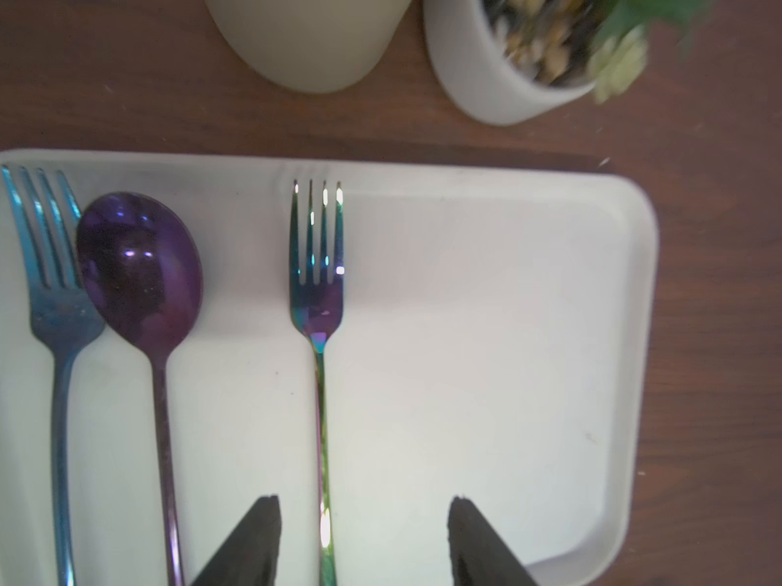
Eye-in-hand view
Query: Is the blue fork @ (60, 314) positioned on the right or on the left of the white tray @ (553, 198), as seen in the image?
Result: left
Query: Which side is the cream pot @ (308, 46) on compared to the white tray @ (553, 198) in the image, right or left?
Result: left
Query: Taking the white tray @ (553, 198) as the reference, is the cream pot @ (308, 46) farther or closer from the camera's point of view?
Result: closer
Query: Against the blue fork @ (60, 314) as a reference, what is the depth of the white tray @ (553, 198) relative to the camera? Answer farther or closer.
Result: farther
